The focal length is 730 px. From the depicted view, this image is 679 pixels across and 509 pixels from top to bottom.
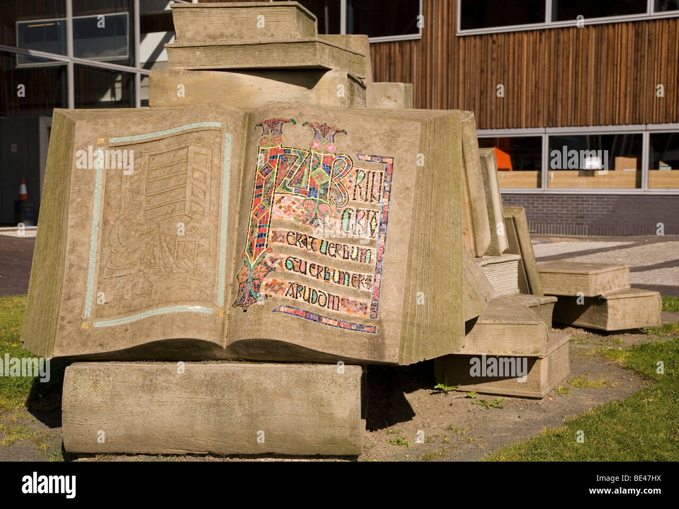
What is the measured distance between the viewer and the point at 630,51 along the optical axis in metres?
15.0

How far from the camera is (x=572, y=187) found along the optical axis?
1586cm

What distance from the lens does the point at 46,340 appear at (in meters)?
3.33

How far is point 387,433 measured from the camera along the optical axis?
390 cm

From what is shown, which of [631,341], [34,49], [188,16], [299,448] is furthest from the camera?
[34,49]

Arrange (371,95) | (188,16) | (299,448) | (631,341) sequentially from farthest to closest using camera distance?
(631,341) > (371,95) > (188,16) > (299,448)

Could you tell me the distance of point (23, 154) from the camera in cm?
1530

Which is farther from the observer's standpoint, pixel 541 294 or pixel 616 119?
pixel 616 119

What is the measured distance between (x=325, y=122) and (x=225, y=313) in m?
1.11

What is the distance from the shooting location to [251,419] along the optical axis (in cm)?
316

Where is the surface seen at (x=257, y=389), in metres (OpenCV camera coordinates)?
(-0.35, 0.58, 3.15)

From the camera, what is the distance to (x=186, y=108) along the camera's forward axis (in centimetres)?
376

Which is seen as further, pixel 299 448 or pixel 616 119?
pixel 616 119

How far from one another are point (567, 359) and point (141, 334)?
3064 mm

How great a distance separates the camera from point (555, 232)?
1607 cm

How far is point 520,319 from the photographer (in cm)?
432

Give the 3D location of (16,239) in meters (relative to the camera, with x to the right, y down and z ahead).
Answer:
(-5.55, -0.25, 12.53)

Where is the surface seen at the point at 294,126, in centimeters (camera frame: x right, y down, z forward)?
(-22, -64, 363)

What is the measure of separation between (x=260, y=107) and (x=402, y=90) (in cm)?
219

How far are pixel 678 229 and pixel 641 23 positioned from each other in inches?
170

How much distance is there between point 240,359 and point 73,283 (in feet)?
2.91

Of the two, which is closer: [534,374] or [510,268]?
[534,374]

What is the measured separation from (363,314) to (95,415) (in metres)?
1.27
